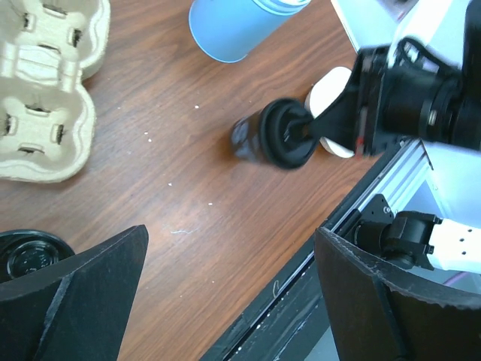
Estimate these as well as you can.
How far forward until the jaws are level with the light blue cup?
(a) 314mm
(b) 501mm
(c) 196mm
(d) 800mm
a
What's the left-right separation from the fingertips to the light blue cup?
12mm left
